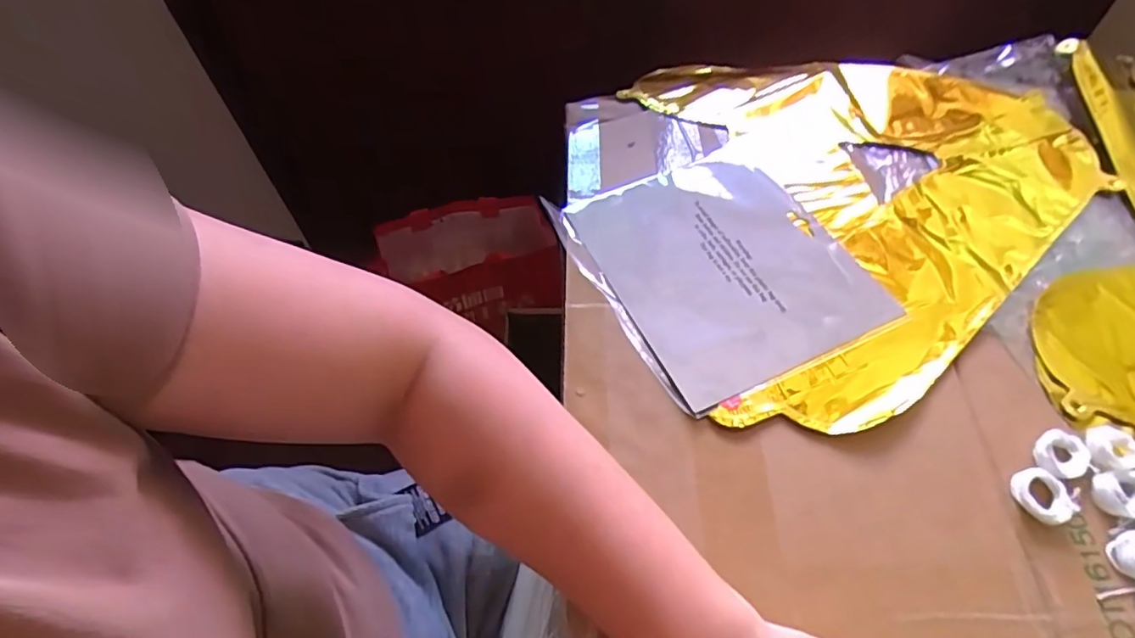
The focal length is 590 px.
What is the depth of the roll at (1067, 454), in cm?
33.7
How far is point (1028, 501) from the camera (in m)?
0.323
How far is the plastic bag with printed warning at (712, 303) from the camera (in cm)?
42.3
